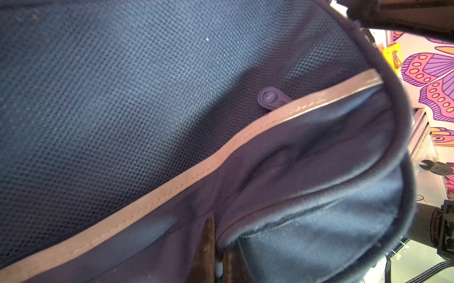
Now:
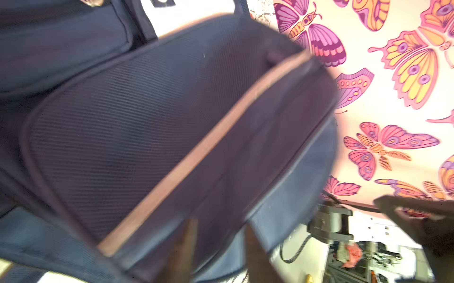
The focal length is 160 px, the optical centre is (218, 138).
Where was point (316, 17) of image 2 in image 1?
out of view
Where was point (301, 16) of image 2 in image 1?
out of view
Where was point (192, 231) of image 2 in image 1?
moved
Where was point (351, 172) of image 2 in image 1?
out of view
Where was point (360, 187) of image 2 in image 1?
out of view
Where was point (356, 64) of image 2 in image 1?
out of view
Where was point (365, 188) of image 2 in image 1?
out of view
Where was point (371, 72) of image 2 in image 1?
out of view
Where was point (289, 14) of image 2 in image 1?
out of view
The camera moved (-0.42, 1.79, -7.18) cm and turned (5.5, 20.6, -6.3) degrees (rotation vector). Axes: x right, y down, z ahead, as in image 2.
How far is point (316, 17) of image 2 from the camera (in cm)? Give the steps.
Same point in image 1: out of view, so can't triangulate
Depth ≈ 48.8 cm
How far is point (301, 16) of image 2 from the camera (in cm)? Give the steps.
Same point in image 1: out of view, so can't triangulate
Depth ≈ 50.9 cm
